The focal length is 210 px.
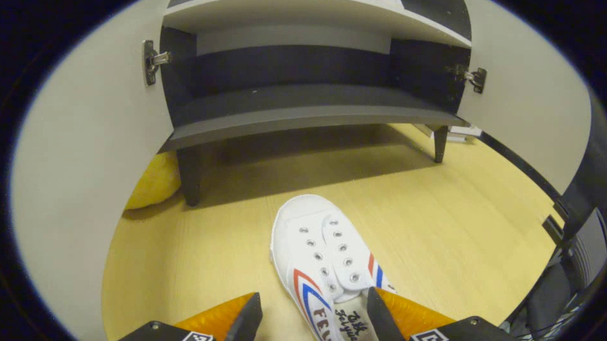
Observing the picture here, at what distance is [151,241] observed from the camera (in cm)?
21.4

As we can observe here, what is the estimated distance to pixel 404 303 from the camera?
3.76 inches

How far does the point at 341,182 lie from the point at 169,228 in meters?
0.279

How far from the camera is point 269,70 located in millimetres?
401

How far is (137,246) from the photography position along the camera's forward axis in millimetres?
202

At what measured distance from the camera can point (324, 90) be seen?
357 millimetres

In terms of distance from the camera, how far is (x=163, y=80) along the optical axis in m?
0.169

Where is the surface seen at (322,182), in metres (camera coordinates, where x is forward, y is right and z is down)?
(0.325, 0.031, 0.021)

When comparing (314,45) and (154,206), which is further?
(314,45)

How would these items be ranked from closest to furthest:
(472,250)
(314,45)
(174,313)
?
(174,313) → (472,250) → (314,45)

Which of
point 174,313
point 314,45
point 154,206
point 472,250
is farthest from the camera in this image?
point 314,45

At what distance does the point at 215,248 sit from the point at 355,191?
220 millimetres

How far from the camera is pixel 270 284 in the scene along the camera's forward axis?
0.589 feet

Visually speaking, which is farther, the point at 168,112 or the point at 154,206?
the point at 154,206

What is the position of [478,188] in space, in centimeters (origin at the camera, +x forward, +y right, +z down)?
(31.3, 36.9, 2.8)

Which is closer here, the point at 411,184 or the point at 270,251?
the point at 270,251

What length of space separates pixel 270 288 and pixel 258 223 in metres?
0.100

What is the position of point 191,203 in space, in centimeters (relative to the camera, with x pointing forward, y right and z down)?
(27.3, -17.1, 5.2)

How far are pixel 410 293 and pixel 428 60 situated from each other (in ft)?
1.612

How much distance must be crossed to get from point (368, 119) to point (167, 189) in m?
0.308

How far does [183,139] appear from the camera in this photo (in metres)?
0.195

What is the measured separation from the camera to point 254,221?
0.835 ft

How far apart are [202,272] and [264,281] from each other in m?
0.077
